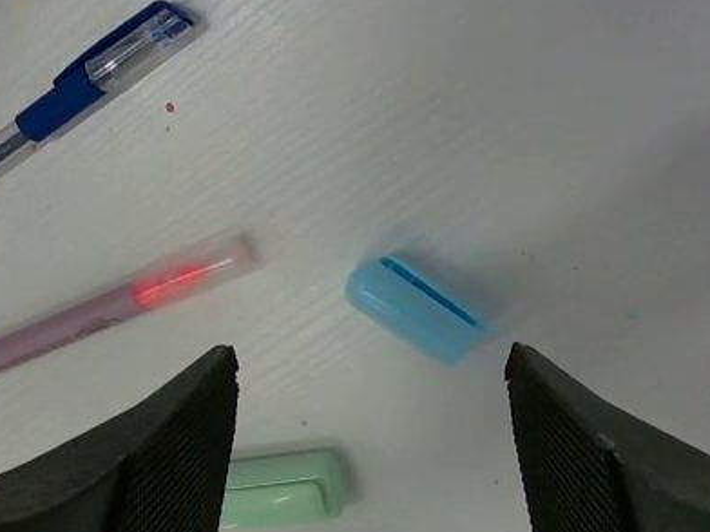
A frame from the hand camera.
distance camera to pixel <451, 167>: 0.213 m
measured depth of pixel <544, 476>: 0.120 m
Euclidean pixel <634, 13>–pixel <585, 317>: 0.090 m
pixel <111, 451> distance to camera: 0.094 m
